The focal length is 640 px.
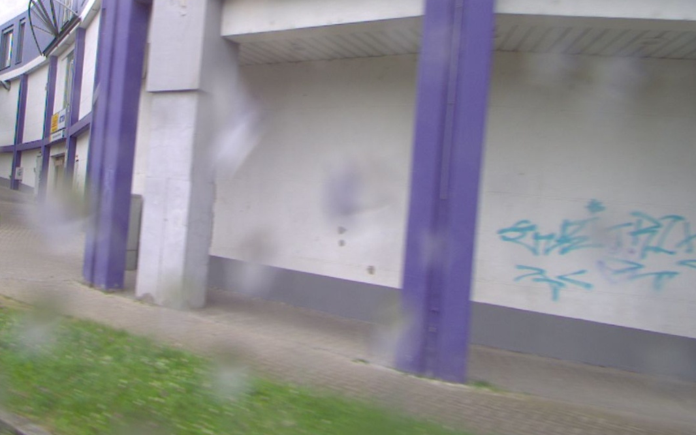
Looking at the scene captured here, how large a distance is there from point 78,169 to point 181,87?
2091cm

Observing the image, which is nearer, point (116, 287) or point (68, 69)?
point (116, 287)

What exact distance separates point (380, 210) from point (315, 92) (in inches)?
81.3

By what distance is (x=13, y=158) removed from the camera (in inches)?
1541

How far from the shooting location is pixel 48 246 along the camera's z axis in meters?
13.6

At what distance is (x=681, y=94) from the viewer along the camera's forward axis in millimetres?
8736

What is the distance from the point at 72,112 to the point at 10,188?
16.1m

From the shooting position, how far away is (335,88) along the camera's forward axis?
9735mm

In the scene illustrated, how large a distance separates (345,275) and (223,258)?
2.24 meters

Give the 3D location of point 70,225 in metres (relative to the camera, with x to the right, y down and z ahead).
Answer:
(-10.29, 0.30, 22.86)

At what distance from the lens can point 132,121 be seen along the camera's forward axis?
8.87m

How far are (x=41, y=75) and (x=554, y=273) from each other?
1416 inches

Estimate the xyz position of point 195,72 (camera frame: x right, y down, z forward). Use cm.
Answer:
(-198, -181, 815)

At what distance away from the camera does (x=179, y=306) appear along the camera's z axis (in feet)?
26.8

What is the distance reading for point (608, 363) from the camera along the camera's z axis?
8648 mm

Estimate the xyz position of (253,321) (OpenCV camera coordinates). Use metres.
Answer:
(-1.22, 1.29, 8.16)

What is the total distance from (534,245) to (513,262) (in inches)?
13.4

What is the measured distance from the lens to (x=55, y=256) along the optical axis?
38.9ft

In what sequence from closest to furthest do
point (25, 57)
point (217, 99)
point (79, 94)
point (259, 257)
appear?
1. point (217, 99)
2. point (259, 257)
3. point (79, 94)
4. point (25, 57)

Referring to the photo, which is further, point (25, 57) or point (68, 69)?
point (25, 57)

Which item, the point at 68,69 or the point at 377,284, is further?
the point at 68,69

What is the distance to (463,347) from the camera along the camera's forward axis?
6.61 m

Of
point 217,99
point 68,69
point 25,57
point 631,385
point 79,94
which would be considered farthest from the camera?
point 25,57
